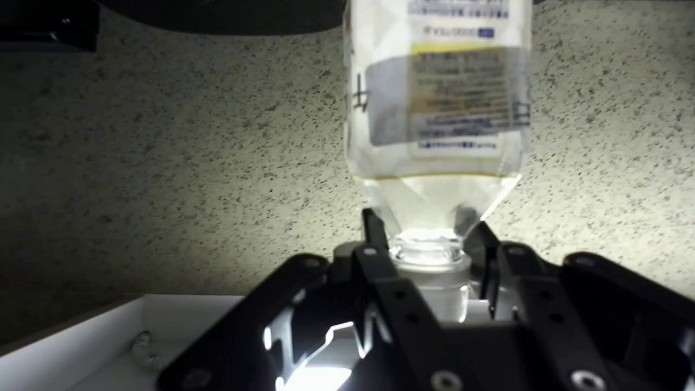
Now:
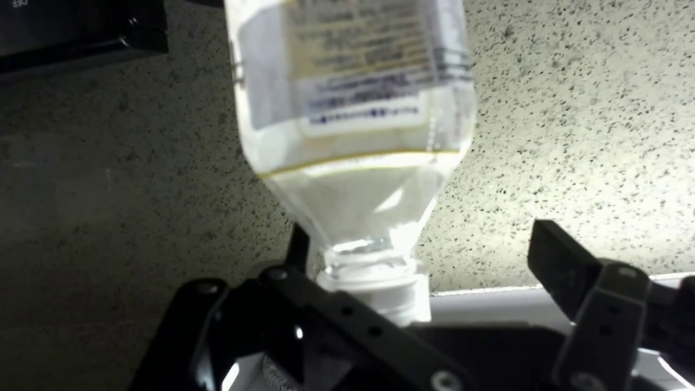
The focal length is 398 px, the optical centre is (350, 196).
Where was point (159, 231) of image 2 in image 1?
[57, 209]
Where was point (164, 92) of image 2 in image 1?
[88, 85]
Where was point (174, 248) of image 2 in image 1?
[69, 227]
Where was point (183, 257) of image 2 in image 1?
[76, 236]
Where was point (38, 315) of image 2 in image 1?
out of view
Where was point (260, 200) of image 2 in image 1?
[160, 193]
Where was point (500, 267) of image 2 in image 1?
hidden
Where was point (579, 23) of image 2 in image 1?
hidden
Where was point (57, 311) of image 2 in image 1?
out of view
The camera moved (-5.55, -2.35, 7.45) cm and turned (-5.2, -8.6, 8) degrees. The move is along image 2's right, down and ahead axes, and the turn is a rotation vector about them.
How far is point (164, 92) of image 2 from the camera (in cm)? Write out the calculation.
In image 1: (88, 85)
Lens distortion: small
Corrected for the turn = (88, 85) rotated by (5.2, 8.6, -8) degrees = (147, 88)
Shift in x = 147 − 164 = -17 px
Pixels from centre = 147 − 350 = -203 px
Depth = (focal length × move right − pixels from centre × move ahead) ÷ shift = (398 × (-5.55) − (-203) × 7.45) ÷ (-17) = (-2208.9 − (-1512.35)) ÷ (-17) = -696.55 ÷ (-17) = 41.0 cm
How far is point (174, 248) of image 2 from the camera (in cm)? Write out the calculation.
In image 1: (69, 227)
Lens distortion: small
Corrected for the turn = (69, 227) rotated by (5.2, 8.6, -8) degrees = (156, 221)
Shift in y = 221 − 248 = -27 px
Pixels from centre = 221 − 196 = 25 px
Depth = (focal length × move down − pixels from centre × move ahead) ÷ shift = (398 × (-2.35) − 25 × 7.45) ÷ (-27) = (-935.3 − 186.25) ÷ (-27) = -1121.55 ÷ (-27) = 41.5 cm
